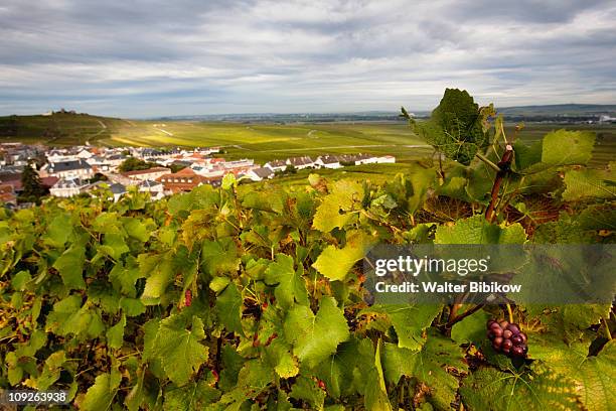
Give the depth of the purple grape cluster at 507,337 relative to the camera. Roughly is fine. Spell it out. sixty-eight centimetres
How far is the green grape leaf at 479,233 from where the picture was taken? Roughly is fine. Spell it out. sixty-eight centimetres
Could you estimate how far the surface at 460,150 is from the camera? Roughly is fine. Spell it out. sixty-eight centimetres
